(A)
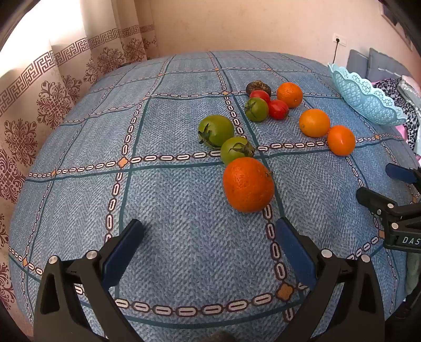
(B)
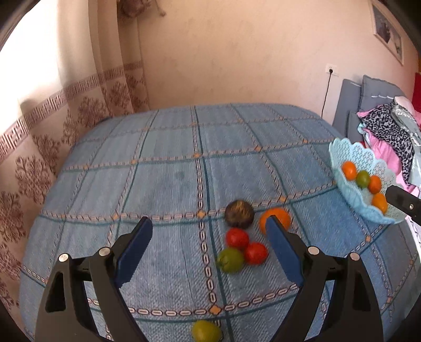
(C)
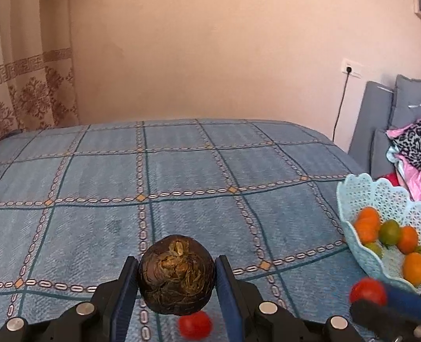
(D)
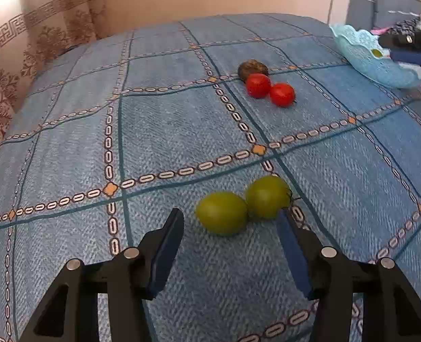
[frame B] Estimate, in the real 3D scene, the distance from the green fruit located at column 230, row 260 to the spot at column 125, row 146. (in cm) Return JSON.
{"result_cm": 31.8}
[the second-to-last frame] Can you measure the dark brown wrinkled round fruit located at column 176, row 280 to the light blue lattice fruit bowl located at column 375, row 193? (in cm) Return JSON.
{"result_cm": 34.2}
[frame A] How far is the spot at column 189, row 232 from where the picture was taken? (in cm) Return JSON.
{"result_cm": 10.8}
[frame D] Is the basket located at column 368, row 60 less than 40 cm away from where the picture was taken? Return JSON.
{"result": true}
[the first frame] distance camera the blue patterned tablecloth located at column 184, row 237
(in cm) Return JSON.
{"result_cm": 10.6}
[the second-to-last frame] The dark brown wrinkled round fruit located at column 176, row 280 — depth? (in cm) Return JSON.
{"result_cm": 9.8}
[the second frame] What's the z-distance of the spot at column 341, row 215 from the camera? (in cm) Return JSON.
{"result_cm": 19.0}
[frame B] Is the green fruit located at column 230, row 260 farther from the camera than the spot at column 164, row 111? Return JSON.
{"result": false}
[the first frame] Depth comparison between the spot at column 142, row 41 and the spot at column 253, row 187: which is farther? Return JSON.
{"result": "spot at column 142, row 41"}
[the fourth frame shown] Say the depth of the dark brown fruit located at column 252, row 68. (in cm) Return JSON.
{"result_cm": 22.5}
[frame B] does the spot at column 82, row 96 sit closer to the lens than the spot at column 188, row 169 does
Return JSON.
{"result": false}
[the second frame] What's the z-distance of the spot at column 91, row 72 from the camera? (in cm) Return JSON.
{"result_cm": 37.8}
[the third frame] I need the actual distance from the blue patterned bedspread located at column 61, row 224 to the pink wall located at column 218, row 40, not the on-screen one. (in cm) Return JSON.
{"result_cm": 106.8}
